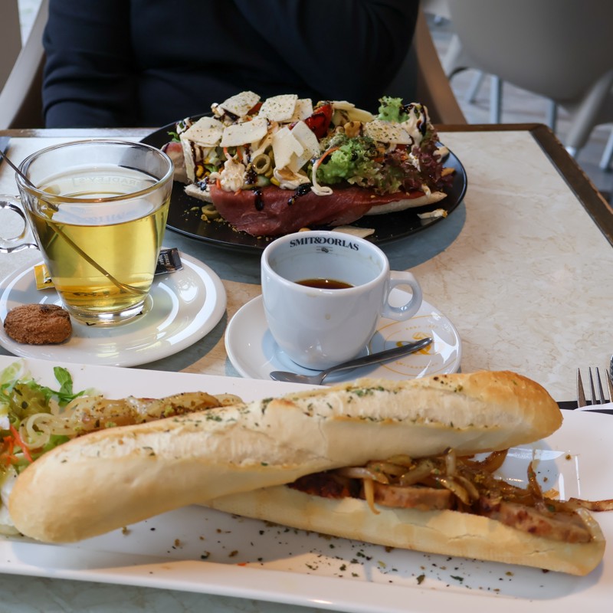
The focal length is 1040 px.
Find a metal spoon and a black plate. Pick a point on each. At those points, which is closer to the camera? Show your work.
Metal spoon: at (351, 364), depth ~ 64.1 cm
Black plate: at (246, 242), depth ~ 76.3 cm
Compare the depths: 64.1 < 76.3
Closer: metal spoon
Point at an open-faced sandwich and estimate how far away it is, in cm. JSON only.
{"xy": [309, 160], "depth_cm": 82.6}
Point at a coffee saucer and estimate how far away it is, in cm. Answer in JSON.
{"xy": [388, 335], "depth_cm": 68.0}
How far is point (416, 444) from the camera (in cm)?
54.0
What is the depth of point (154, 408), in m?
0.57
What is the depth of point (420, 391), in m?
0.54
